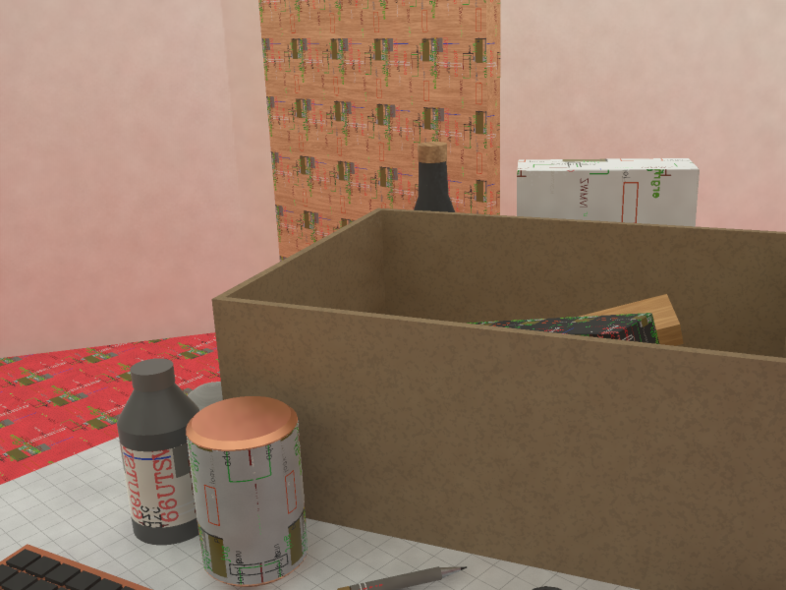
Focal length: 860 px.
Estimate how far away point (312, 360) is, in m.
0.609
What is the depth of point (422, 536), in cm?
61.9
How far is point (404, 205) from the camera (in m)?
2.403
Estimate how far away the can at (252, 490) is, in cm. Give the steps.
True size ≈ 7.1 cm
Endpoints: (195, 498), (303, 484)
Size in the image = √((303 - 195)² + (498 - 484)²) = 109 px
Depth = focal length × true size / size in the image = 860 × 7.1 / 109 = 56.0 cm
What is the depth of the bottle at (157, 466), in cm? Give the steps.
True size ≈ 13.6 cm
Endpoints: (157, 544), (158, 358)
Size in the image = √((158 - 157)² + (544 - 358)²) = 186 px
Depth = focal length × true size / size in the image = 860 × 13.6 / 186 = 62.9 cm
